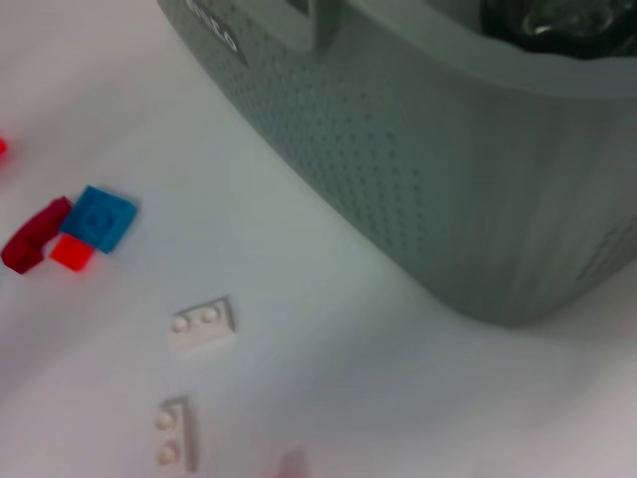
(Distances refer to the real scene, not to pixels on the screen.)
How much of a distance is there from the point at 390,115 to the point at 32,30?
1.226ft

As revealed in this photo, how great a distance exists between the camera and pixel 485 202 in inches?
6.70

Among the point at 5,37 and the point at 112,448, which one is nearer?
the point at 112,448

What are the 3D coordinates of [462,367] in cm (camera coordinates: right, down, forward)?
(6.4, 5.9, 28.2)

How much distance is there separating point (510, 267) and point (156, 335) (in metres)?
0.195

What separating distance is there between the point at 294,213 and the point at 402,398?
116 mm

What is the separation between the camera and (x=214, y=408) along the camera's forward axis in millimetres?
298

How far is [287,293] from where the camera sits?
1.034 ft

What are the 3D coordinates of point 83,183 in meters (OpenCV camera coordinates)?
(-0.148, -0.036, 0.372)

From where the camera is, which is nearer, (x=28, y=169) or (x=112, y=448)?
(x=112, y=448)

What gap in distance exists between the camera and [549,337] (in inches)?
11.01

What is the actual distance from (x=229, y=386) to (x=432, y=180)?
0.550ft

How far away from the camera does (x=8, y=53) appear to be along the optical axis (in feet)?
1.426

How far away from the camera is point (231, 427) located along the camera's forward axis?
29.2cm

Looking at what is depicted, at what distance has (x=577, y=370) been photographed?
272 millimetres

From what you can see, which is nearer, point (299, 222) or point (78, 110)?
point (299, 222)

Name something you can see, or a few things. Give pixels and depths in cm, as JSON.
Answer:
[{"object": "blue block", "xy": [103, 216], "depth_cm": 34.7}]

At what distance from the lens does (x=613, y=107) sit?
0.377ft
